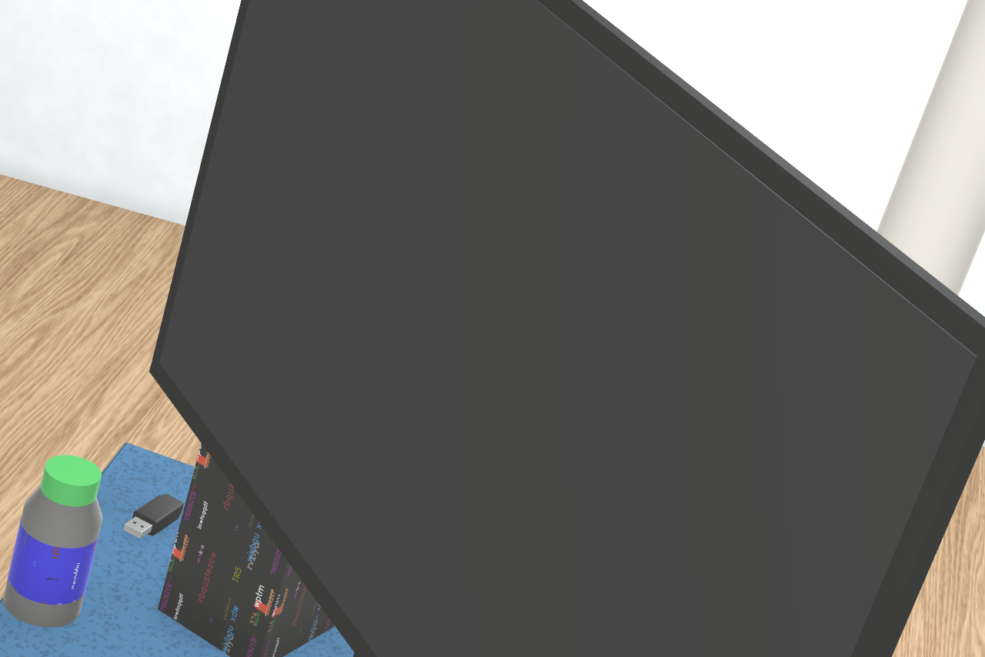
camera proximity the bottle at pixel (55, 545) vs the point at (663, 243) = point at (663, 243)
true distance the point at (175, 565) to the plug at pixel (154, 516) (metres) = 0.09
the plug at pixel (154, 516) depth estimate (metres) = 1.36
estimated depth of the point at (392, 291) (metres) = 1.03
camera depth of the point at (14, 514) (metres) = 2.95
